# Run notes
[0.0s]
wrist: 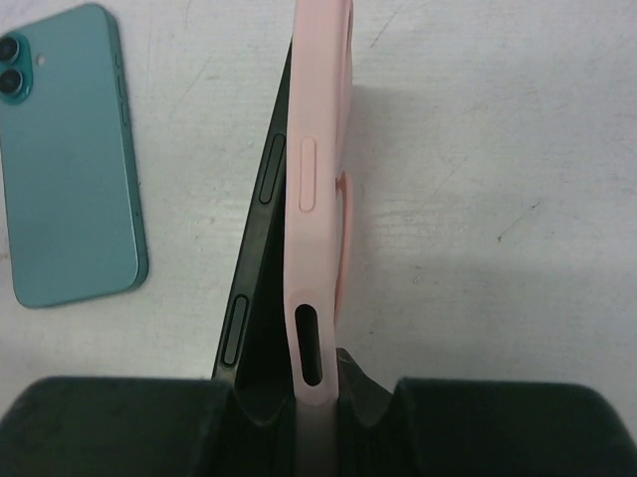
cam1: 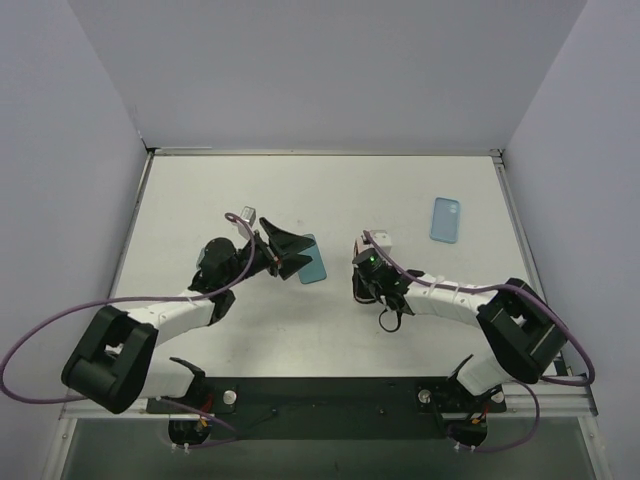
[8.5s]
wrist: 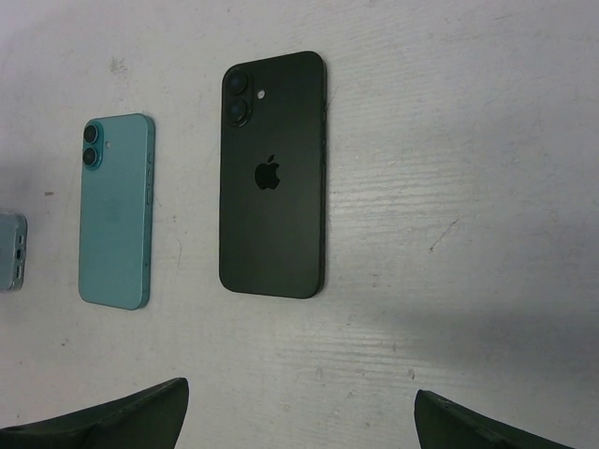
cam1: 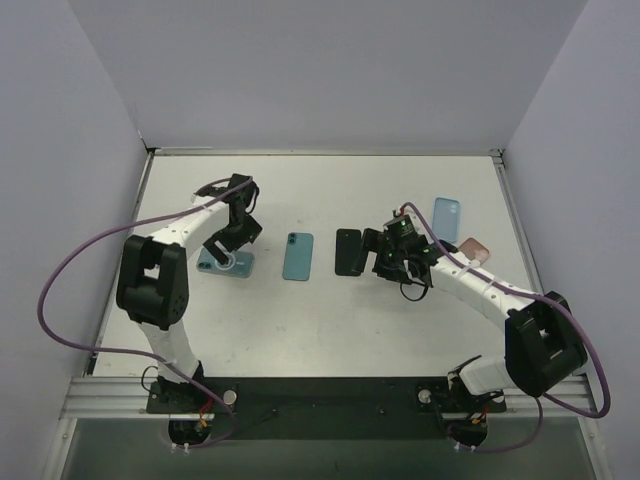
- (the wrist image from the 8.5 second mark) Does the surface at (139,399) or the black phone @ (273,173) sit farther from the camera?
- the black phone @ (273,173)
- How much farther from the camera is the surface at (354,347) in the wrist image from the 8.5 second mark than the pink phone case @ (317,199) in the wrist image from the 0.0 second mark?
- 13.5cm
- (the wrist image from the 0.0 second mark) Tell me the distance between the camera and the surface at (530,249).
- around 14.3cm
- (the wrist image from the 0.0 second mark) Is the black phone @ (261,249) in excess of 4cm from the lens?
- yes
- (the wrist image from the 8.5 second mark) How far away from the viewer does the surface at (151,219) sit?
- around 25.2cm
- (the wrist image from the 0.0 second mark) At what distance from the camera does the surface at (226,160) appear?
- around 16.8cm
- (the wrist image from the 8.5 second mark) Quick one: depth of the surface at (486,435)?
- around 7.9cm
